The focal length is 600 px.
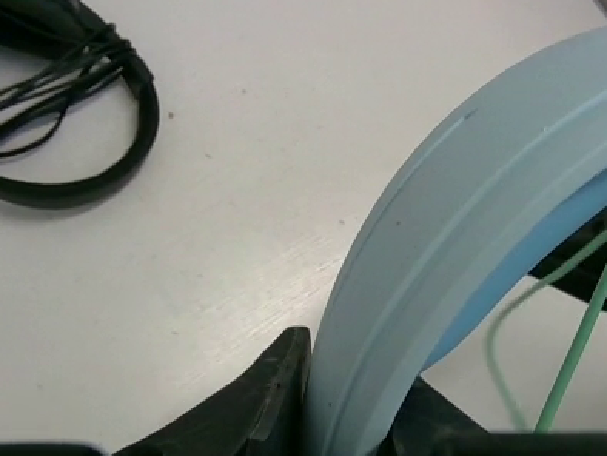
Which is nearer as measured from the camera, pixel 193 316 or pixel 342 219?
pixel 193 316

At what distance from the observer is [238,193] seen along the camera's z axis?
1.724ft

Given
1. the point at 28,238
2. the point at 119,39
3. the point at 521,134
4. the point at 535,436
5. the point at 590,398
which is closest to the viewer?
the point at 535,436

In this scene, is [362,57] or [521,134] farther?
[362,57]

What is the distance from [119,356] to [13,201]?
134mm

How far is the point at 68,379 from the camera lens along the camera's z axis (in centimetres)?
44.6

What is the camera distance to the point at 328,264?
524mm

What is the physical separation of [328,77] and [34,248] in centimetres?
29.9

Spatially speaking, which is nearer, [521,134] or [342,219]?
[521,134]

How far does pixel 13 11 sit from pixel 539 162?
1.536ft

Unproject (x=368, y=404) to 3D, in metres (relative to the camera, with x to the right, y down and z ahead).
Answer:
(0.009, 0.025, 0.084)

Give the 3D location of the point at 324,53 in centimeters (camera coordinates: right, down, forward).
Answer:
(2.1, -16.8, 59.4)

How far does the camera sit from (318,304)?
1.669 ft

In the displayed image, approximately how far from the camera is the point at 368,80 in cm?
59.7

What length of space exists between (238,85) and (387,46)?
0.164m

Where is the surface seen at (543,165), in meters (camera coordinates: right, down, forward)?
(0.033, -0.009, 0.080)

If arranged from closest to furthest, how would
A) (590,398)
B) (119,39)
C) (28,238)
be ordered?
(28,238), (119,39), (590,398)

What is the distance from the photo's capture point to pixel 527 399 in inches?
20.74

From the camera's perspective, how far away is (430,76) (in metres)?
0.618

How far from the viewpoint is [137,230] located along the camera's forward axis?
0.494m

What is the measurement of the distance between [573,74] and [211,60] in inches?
19.70

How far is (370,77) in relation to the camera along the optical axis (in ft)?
1.963

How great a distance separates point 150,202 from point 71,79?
11.8cm
